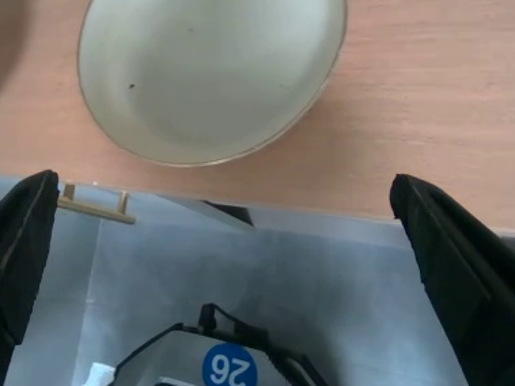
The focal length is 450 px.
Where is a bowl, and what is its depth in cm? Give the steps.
Position in the image: (214, 36)
Opposite edges: (79, 59), (336, 59)
Apparent span = 336 − 79 = 257 px
True span ≈ 14.3 cm
Depth = focal length × true span / apparent span = 450 × 14.3 / 257 = 25.0 cm
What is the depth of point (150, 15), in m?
0.278
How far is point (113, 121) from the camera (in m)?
0.252
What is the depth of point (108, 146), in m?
0.276
